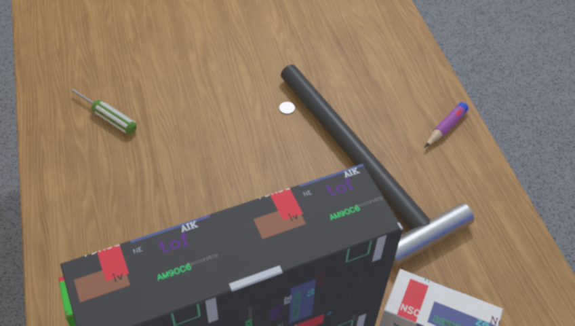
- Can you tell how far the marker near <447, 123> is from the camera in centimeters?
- 87.4 cm
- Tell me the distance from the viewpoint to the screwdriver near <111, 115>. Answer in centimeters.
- 86.4 cm
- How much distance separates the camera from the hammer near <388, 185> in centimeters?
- 79.9 cm
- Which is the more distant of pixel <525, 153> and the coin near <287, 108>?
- pixel <525, 153>
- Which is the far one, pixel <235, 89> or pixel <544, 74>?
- pixel <544, 74>
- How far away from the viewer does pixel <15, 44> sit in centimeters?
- 96.3 cm
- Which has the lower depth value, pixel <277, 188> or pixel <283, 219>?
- pixel <283, 219>
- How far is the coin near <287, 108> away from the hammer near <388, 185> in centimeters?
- 18.3 cm
